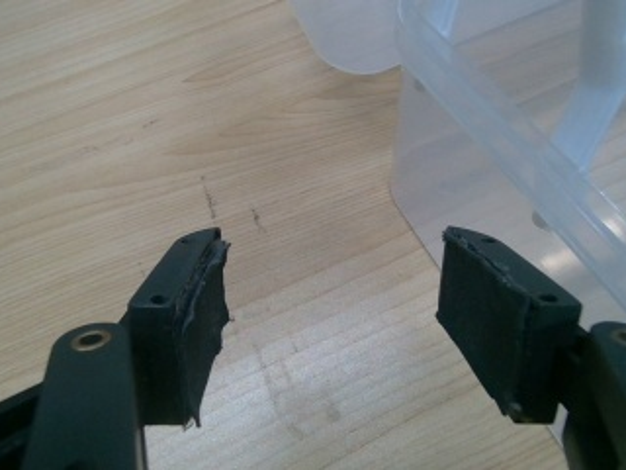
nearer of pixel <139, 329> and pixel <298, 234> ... pixel <139, 329>
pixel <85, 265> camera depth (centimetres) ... 21.5
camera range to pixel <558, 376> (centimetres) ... 7.5
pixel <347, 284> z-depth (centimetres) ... 20.0
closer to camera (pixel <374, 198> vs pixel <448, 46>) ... pixel <448, 46>
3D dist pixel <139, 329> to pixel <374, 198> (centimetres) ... 16.7
